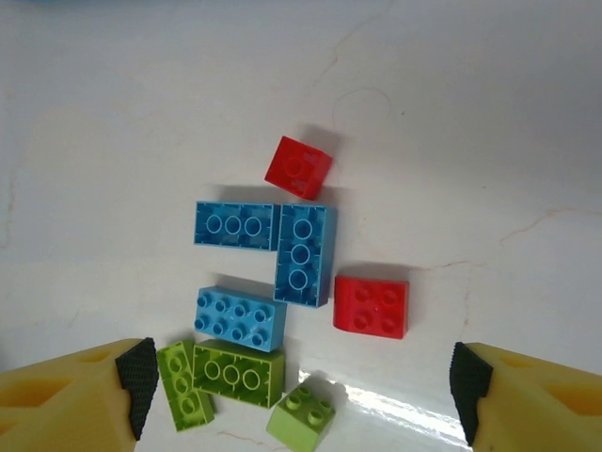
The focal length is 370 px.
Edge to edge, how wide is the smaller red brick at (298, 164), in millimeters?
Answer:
38 mm
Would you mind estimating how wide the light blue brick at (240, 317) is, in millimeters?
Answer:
Around 34 mm across.
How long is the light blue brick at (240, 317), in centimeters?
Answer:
It's about 6.6 cm long.
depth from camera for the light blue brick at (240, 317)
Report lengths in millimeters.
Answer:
I'd estimate 253 mm.
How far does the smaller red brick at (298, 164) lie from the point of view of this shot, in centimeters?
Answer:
Maybe 23.7 cm.
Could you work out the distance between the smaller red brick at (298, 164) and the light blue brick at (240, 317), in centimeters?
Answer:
About 11.1 cm, straight-line.
